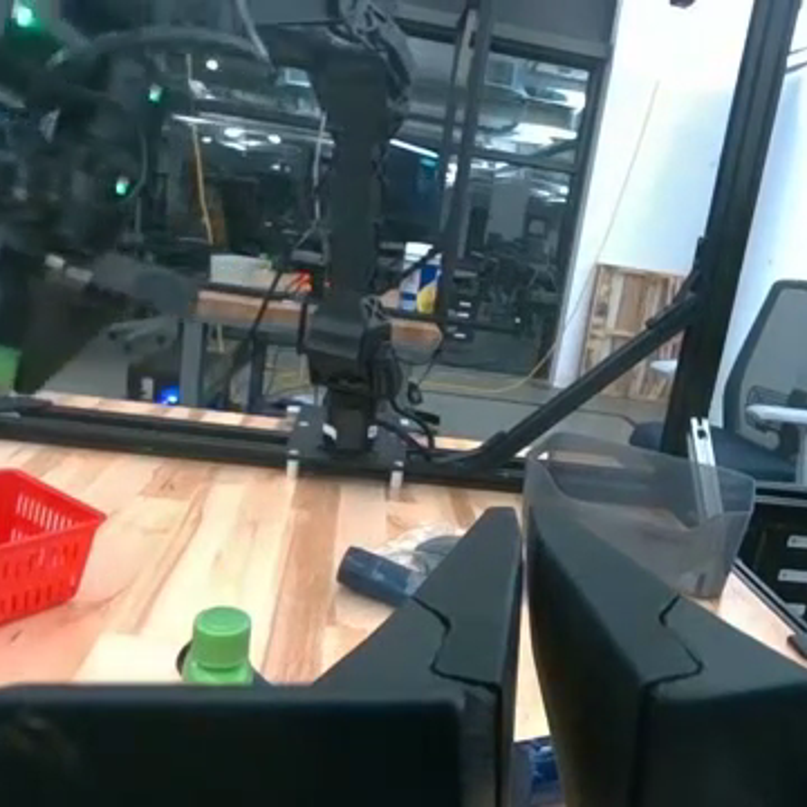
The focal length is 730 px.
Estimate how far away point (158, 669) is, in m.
0.41
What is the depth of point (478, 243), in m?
4.17
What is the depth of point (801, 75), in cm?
352.5
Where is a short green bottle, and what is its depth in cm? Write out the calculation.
Location: (216, 662)
Edge pixels: (189, 646), (249, 646)
Size in pixels = 249 − 189 = 60 px
Real size ≈ 2.4 cm
Depth = focal length × real size ÷ size in pixels = 730 × 2.4 ÷ 60 = 29.2 cm
